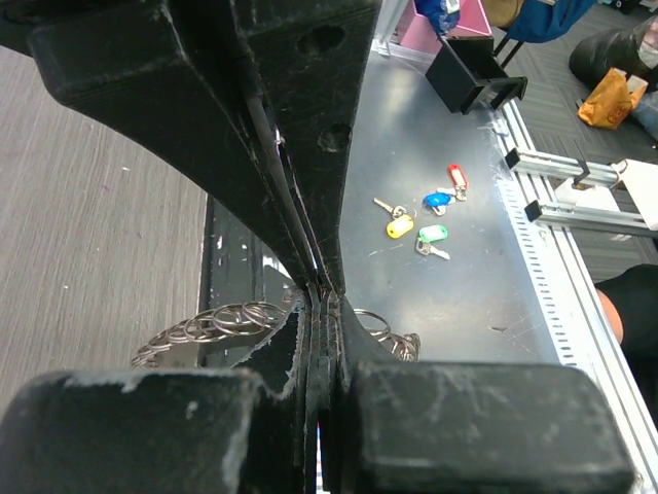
What's the distance to the metal bench at column 452, row 288 from the camera position? Tell me briefly.

About 55cm from the camera.

Camera-to-black box at column 469, row 72 range? Tell me briefly.

68cm, roughly.

Judge whether the point at column 632, row 243 lies more than 420cm away from the camera. Answer yes or no.

no

Is the point at column 184, row 245 out past 100cm from the camera? Answer yes or no.

no

distance camera the point at column 371, row 219
Answer in a sentence.

Its depth is about 56cm.

